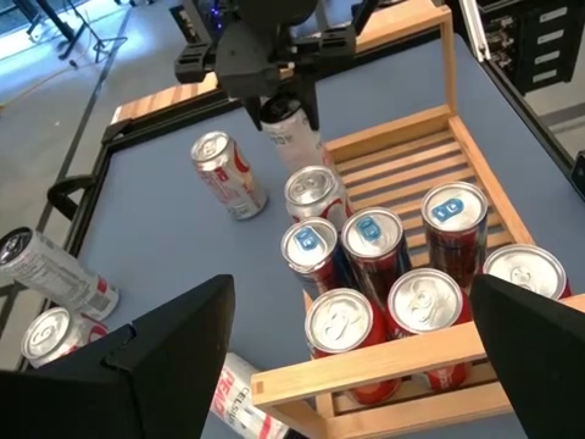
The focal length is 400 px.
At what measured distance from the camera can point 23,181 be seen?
2904 millimetres

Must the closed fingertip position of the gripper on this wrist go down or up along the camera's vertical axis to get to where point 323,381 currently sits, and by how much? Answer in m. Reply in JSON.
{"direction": "down", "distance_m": 0.080}

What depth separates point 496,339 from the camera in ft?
0.293

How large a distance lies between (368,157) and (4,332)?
2.150 metres

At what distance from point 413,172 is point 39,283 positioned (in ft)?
1.606

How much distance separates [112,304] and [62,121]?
3315 millimetres

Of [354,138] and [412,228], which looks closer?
[412,228]

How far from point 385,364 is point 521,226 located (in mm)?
276

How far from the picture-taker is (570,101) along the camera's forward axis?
173.7 centimetres

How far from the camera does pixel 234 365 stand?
39.5 centimetres

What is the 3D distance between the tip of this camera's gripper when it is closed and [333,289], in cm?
24.7

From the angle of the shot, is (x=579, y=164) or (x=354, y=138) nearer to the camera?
(x=579, y=164)

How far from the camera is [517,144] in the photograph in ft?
1.697

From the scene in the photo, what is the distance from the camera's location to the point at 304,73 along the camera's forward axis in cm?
38.9

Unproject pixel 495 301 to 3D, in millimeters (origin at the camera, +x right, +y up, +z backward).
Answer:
(48, -19, -89)

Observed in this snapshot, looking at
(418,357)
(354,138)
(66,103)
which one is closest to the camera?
(418,357)

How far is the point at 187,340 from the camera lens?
0.078 m

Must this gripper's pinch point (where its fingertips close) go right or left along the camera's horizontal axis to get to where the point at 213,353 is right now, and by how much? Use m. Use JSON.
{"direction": "left", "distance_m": 0.035}

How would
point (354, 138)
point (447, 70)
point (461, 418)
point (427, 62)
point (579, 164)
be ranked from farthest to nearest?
point (427, 62), point (354, 138), point (447, 70), point (579, 164), point (461, 418)

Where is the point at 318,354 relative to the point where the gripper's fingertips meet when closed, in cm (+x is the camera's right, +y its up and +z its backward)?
(0.4, -8.3, -19.2)

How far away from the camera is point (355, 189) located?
56.3cm

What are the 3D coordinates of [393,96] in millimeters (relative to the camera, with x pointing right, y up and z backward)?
(177, 215, -686)

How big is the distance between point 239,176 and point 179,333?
1.646 feet

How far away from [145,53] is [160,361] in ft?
13.249

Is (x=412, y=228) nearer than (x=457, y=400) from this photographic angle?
No

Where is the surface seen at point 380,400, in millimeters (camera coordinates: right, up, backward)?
(82, -167, -357)

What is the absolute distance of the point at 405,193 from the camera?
0.523 metres
